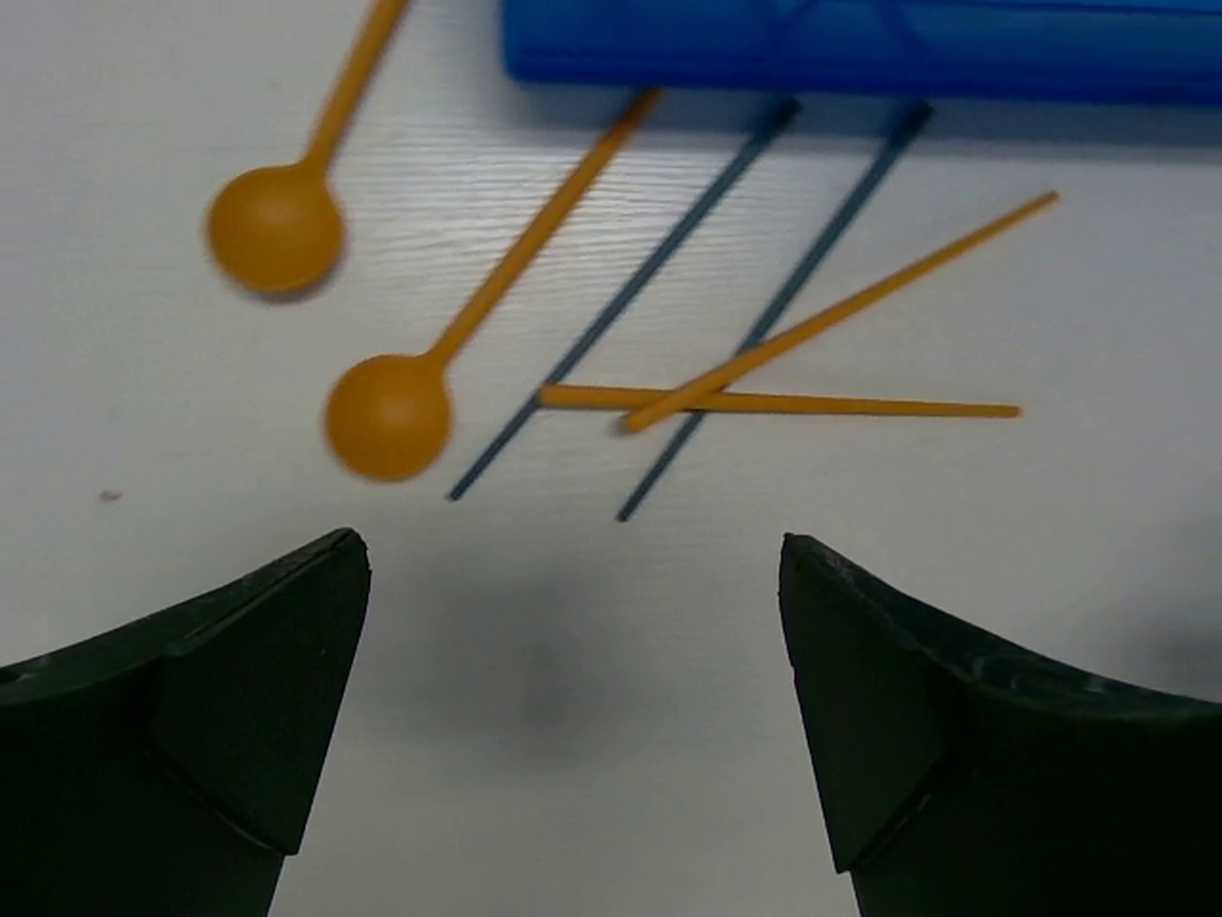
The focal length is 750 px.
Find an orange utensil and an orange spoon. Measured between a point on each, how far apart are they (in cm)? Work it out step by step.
Orange utensil: at (659, 409), depth ≈ 27.2 cm
Orange spoon: at (388, 409), depth ≈ 25.0 cm
Difference in the image plane ≈ 9.2 cm
Depth difference = 27.2 - 25.0 = 2.2 cm
Straight-line distance = √(difference in the image plane² + depth difference²) = √(9.2² + 2.2²) = 9.5 cm
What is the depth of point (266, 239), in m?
0.24
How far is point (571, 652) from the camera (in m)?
0.29
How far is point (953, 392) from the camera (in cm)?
29.3
